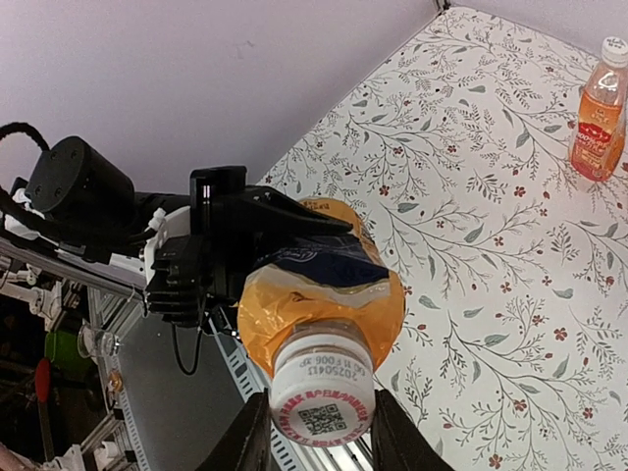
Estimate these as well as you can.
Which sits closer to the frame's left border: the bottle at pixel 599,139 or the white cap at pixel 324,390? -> the white cap
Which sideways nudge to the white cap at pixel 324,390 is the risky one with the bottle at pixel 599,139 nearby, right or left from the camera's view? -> right
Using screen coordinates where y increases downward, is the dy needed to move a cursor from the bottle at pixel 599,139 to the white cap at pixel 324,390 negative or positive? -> positive
